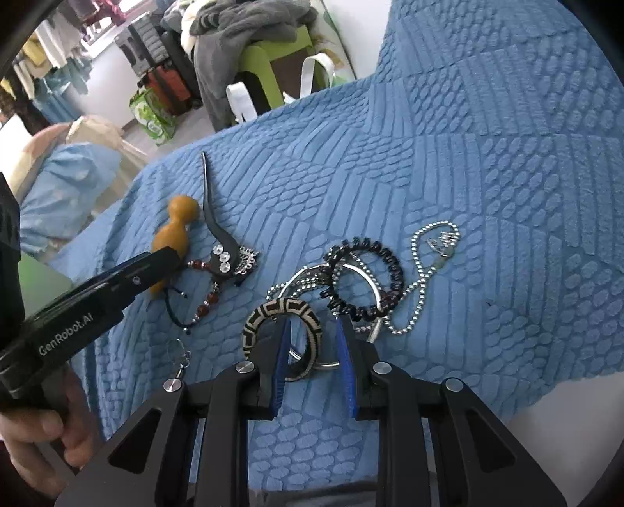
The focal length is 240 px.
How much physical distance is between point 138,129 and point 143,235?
2.040 meters

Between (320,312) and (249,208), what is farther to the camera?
(249,208)

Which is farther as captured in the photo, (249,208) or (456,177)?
(249,208)

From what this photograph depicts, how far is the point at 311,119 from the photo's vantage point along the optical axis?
0.737ft

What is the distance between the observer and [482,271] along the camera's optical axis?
0.429 feet

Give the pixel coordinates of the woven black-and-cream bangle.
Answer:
(269, 312)

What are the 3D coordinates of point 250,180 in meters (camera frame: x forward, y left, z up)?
(0.201, 0.052, 0.071)

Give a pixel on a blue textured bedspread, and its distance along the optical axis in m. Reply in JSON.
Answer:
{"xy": [488, 164], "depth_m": 0.120}

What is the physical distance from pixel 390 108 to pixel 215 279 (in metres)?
0.219

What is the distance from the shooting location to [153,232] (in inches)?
7.81

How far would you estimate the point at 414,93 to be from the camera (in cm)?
15.6

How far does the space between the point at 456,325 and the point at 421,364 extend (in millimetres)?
34

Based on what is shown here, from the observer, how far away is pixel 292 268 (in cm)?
15.9

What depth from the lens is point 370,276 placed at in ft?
0.464

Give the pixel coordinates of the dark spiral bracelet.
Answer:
[367,277]

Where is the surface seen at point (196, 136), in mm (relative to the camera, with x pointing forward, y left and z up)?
(1029, 589, 647)

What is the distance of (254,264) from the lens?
162mm

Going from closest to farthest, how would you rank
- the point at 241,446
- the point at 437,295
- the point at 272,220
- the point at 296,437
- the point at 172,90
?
the point at 241,446 < the point at 296,437 < the point at 437,295 < the point at 272,220 < the point at 172,90

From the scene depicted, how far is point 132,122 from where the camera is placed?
5.015 feet

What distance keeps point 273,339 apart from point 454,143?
7.07 inches
